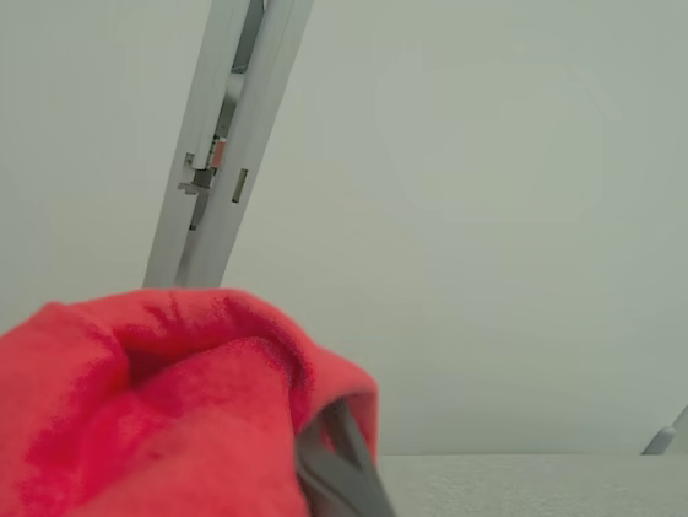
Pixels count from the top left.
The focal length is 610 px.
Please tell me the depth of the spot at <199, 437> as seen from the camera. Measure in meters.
Approx. 0.072 m.

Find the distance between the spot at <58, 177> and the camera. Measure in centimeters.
Approx. 51.8 cm.

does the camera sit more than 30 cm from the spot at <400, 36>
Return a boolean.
True

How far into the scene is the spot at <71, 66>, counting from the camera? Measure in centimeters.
Approx. 48.9 cm.

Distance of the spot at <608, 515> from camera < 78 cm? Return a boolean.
True

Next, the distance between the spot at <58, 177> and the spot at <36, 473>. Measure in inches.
Approx. 20.1 in.

